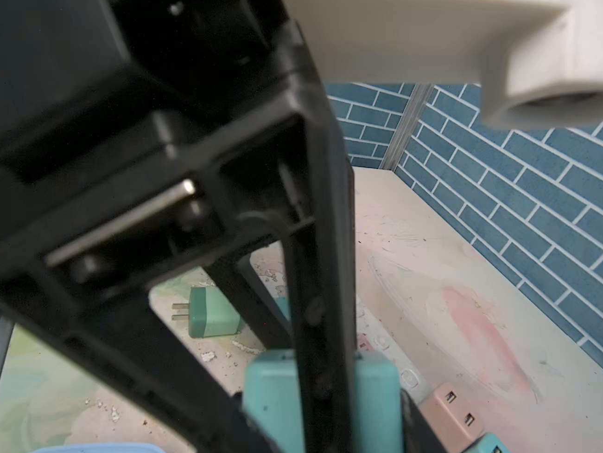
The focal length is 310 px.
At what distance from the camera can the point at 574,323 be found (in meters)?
0.528

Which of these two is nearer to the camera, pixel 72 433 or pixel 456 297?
pixel 72 433

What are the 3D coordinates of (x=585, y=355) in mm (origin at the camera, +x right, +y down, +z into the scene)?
(457, 193, 479)

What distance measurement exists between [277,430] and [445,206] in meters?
0.782

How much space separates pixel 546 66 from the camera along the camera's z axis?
0.203 feet

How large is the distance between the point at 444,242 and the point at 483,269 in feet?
0.280

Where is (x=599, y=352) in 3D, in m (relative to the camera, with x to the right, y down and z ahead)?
(0.498, 0.196, 0.498)

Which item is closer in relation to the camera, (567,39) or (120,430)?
(567,39)

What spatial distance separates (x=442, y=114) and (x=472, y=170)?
0.161 meters

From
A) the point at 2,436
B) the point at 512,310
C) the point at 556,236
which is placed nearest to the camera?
the point at 2,436

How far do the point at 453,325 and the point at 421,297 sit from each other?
5.6 cm

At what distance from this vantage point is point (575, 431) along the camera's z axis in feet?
1.181

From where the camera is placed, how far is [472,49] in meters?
0.072

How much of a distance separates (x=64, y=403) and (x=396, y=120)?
33.19 inches

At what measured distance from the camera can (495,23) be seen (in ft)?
0.211

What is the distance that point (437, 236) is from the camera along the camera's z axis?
64.2 centimetres

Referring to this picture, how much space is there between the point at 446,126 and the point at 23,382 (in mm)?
832

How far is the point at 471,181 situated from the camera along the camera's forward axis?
69.8cm

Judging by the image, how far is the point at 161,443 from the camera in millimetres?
240

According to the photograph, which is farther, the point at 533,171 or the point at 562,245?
the point at 533,171

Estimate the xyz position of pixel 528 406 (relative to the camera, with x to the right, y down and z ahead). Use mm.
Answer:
(278, 206, 368)

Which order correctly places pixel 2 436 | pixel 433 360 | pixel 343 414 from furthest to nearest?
1. pixel 433 360
2. pixel 2 436
3. pixel 343 414

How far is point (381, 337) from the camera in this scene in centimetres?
34.2
